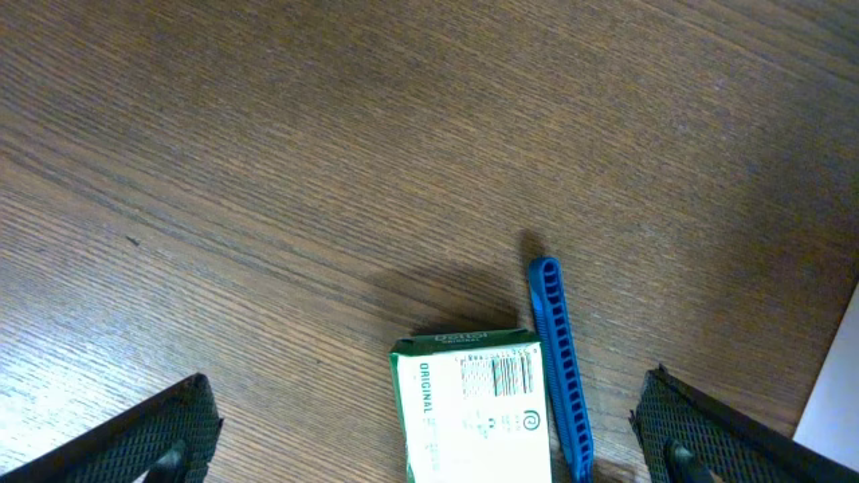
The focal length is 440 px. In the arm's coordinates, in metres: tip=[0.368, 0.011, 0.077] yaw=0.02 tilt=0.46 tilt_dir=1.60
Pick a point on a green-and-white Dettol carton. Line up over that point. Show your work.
Green-and-white Dettol carton: at (470, 389)
Spot straight below the gripper: (429, 323)
Error right in the picture ≈ 0.016 m
Error up in the picture ≈ -0.018 m
Picture right, in the arm's axes = (cos(yaw), sin(yaw)) = (cos(0.02), sin(0.02)) = (1.000, 0.020)
Picture up, in the arm's axes = (-sin(yaw), cos(yaw)) = (-0.020, 1.000)
Move = error right * picture right + error up * picture up = 0.016 * (1.000, 0.020) + (-0.018) * (-0.020, 1.000) = (0.016, -0.018) m
New position = tip + move = (0.368, 0.011) + (0.016, -0.018) = (0.384, -0.007) m
Distance to move = sqrt(0.016^2 + (-0.018)^2) = 0.024 m
Already lined up (within 0.02 m)? 0.024 >= 0.02, so no
